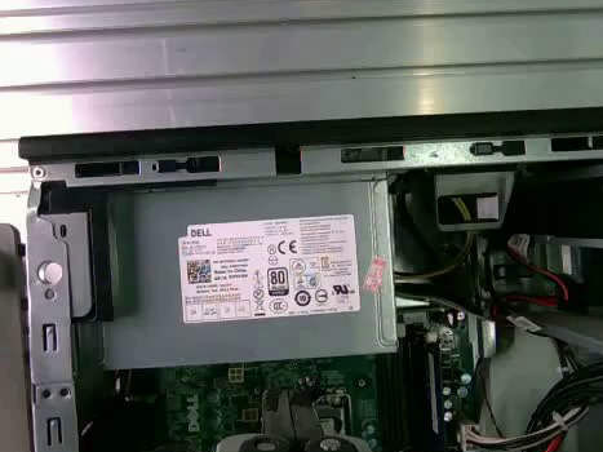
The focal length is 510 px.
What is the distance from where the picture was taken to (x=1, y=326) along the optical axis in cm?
35.4

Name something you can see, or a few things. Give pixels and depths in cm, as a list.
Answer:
- white label (271,266): 22.5 cm
- small pink sticker (373,271): 23.0 cm

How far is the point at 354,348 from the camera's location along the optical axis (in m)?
0.229

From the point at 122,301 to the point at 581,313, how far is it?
25.5 cm

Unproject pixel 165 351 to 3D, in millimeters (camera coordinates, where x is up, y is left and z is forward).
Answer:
(-55, 59, 220)

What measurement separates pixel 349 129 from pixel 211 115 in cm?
18.6

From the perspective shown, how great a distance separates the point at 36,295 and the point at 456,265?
0.281 meters

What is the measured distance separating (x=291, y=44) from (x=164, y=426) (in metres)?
0.279

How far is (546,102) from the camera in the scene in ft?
1.326

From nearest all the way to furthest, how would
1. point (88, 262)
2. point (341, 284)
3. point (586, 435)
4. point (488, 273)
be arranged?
1. point (88, 262)
2. point (341, 284)
3. point (488, 273)
4. point (586, 435)

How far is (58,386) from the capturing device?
202mm

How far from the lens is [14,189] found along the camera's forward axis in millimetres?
360

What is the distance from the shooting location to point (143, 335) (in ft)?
0.716

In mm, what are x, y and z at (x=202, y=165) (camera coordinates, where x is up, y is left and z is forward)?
(25, 42, 212)

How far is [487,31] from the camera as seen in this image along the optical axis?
0.398 metres

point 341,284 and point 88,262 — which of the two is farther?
point 341,284

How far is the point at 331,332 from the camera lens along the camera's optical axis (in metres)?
0.228
